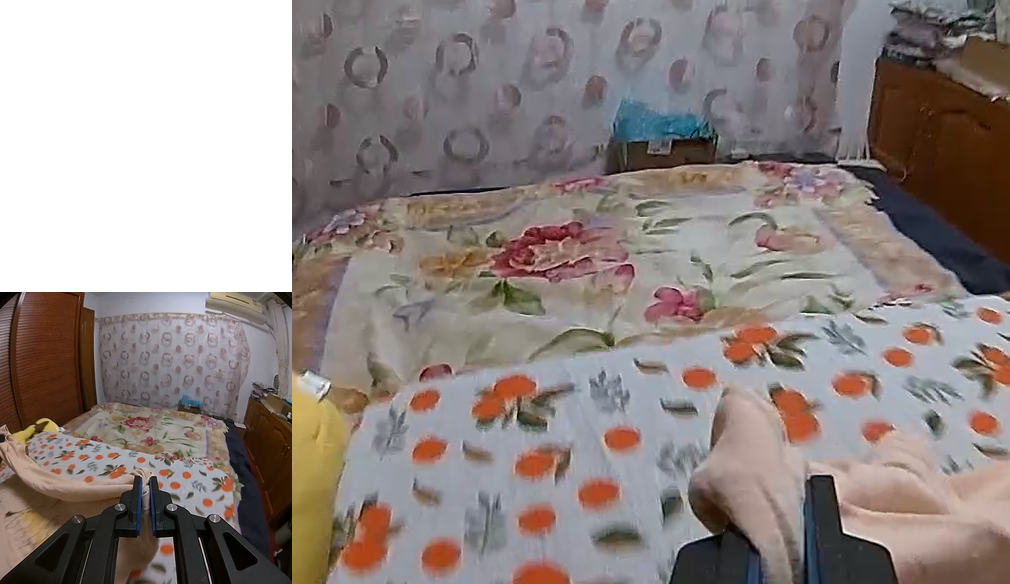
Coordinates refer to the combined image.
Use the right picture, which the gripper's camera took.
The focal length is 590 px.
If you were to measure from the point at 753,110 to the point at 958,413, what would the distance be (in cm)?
197.3

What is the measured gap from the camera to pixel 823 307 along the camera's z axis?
889 millimetres

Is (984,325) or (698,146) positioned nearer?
(984,325)

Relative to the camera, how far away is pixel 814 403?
332 mm

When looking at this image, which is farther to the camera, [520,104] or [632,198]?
[520,104]

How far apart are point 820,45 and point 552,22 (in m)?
0.993

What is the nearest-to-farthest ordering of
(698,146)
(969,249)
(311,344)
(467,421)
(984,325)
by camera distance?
(467,421), (984,325), (311,344), (969,249), (698,146)

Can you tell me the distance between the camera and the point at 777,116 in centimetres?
215.4

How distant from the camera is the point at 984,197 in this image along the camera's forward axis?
169.4 centimetres

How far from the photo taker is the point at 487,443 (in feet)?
1.038

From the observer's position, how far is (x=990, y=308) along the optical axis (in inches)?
16.07

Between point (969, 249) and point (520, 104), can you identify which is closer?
point (969, 249)

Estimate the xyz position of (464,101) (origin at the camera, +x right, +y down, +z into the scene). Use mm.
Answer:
(-667, -652, 1896)

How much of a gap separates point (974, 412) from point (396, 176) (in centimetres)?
203.6

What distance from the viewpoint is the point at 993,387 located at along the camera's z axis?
1.081 feet

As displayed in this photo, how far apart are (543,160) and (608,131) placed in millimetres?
250

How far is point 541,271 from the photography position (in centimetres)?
102.3

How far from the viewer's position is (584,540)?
0.853 feet

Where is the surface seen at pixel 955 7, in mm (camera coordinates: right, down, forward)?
(1201, -1256, 2041)

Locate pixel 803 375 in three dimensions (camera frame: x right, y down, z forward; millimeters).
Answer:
(95, 51, 353)

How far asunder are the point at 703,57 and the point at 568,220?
1.108 meters

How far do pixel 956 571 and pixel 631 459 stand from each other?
0.207m

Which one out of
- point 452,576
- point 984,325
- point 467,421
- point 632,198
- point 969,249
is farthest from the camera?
point 632,198
